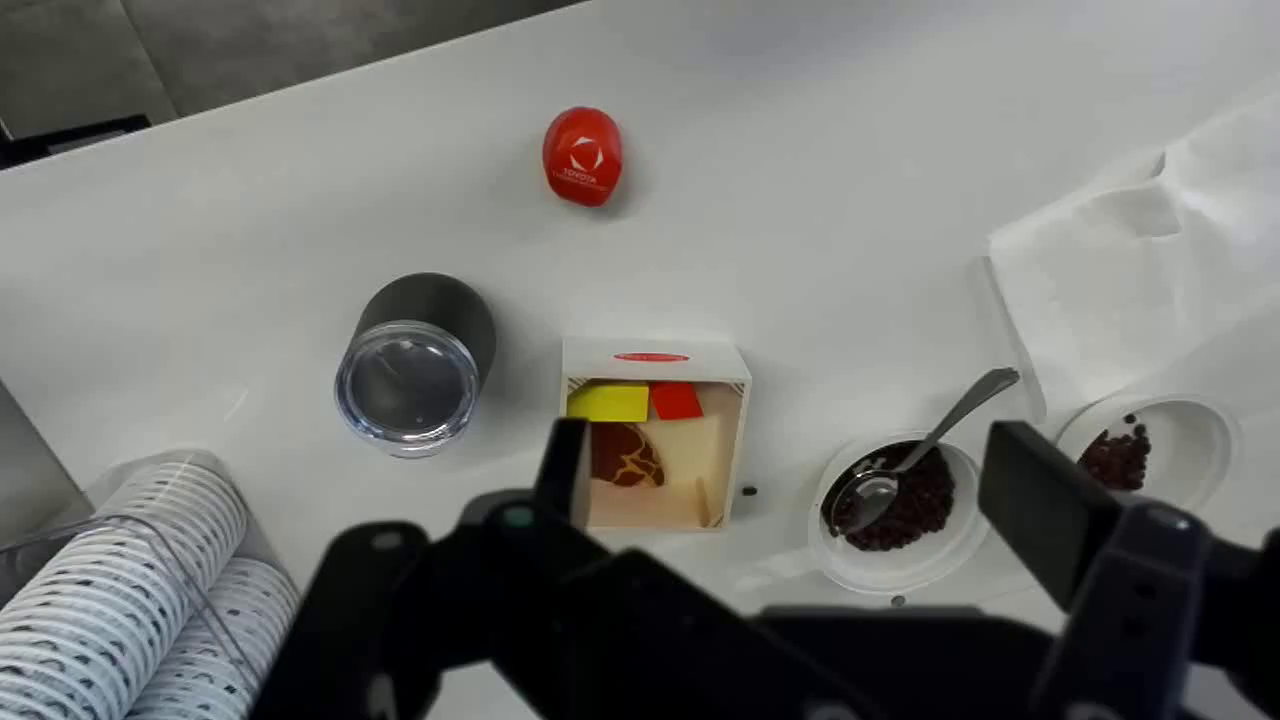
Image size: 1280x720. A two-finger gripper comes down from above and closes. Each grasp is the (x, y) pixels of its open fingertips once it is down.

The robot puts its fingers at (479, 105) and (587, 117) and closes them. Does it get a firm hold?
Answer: No

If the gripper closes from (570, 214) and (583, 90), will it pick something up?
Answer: Yes

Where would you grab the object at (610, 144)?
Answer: [[529, 150], [633, 159]]

